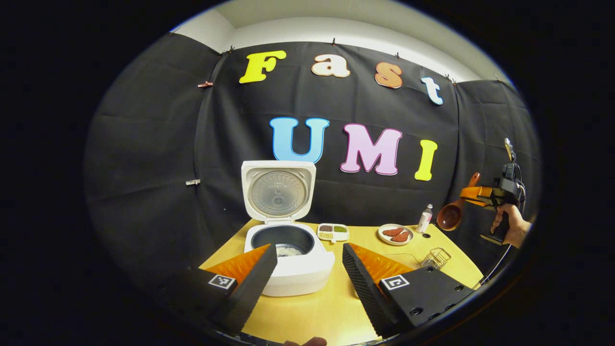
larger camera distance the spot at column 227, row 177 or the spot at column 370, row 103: the spot at column 227, row 177
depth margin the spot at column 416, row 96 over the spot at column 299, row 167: 23.2 cm
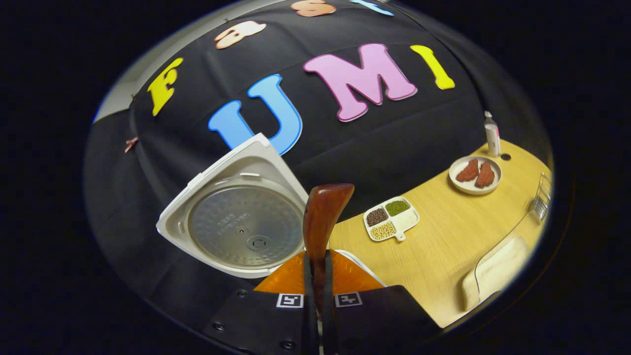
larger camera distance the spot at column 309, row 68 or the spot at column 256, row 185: the spot at column 309, row 68
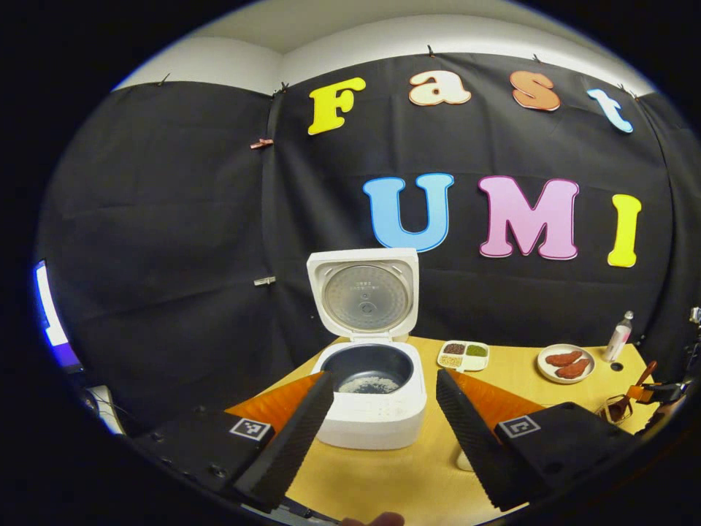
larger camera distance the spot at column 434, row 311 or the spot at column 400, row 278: the spot at column 434, row 311
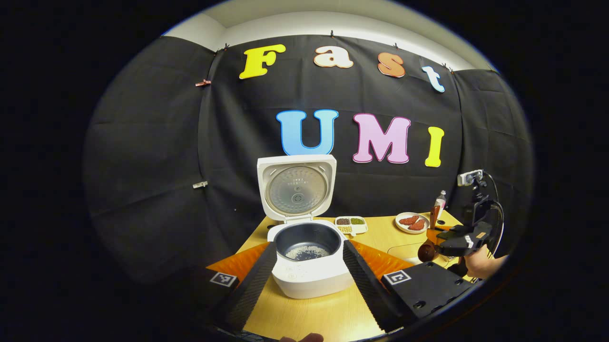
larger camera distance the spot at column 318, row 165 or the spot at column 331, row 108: the spot at column 331, row 108
